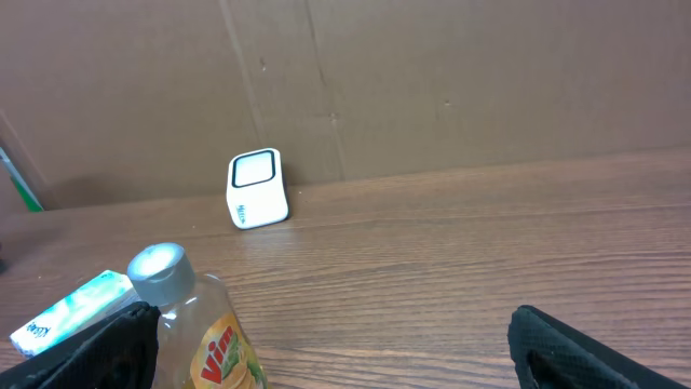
| proximity winner pixel (383,365) vs pixel (253,52) | pixel (383,365) |
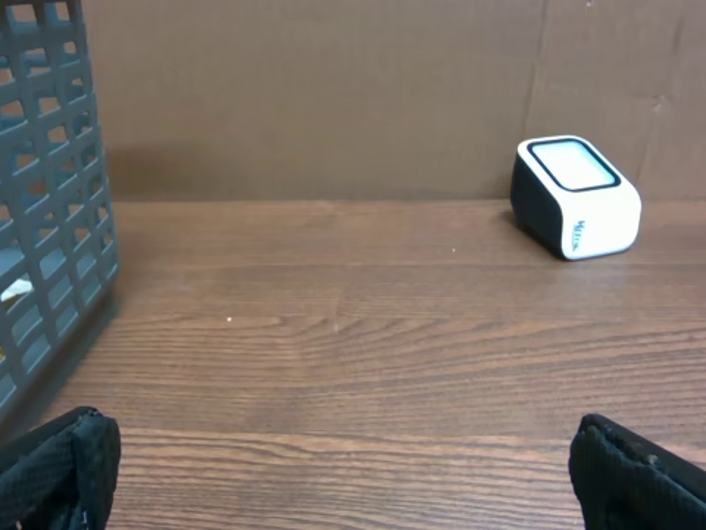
| proximity winner pixel (434,490) vs pixel (371,103) | pixel (434,490) |
